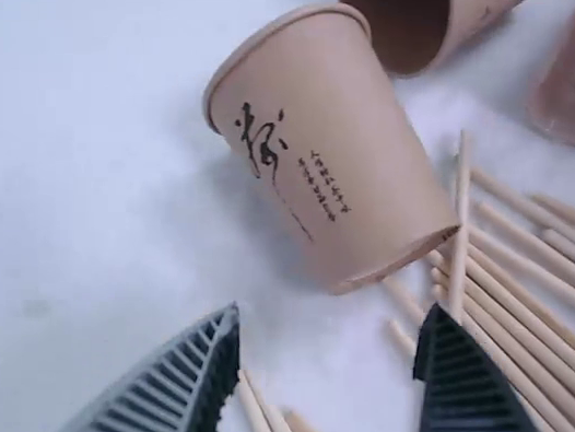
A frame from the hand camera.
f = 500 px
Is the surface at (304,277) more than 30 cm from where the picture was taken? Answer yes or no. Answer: no
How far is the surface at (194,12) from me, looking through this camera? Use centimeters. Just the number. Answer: 24.5
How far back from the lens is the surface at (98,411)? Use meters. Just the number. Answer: 0.089
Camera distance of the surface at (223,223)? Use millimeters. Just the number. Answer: 197
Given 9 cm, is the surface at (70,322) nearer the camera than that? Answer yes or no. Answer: no
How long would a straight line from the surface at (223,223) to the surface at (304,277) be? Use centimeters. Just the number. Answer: 3.9
